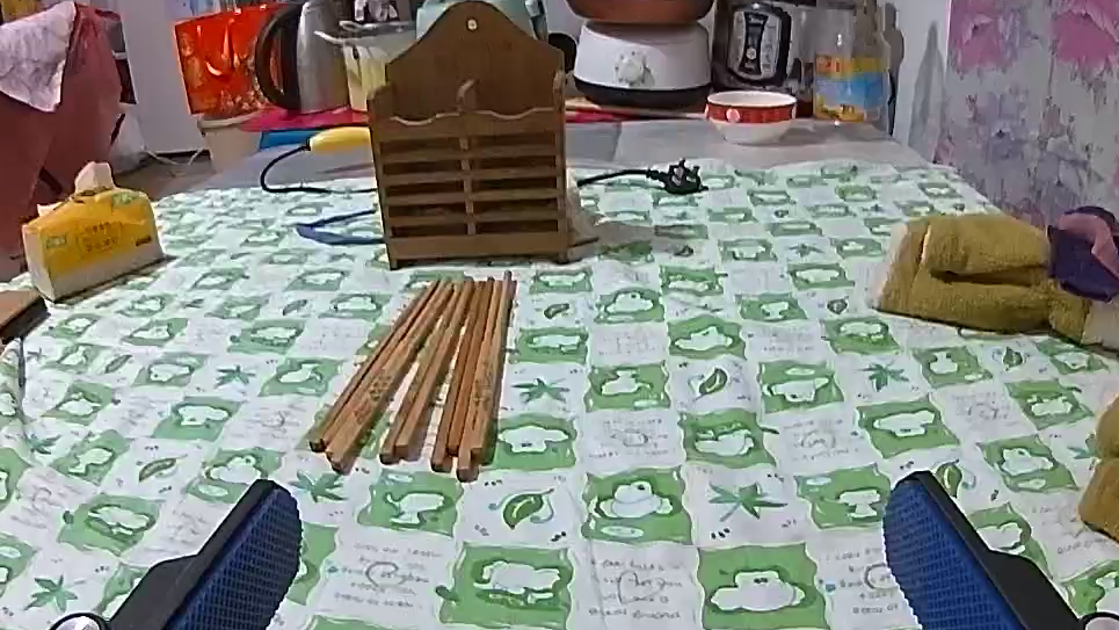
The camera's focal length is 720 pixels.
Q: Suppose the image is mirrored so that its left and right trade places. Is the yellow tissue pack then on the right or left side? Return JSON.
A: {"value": "right"}
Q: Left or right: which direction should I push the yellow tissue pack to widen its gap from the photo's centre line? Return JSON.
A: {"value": "left"}
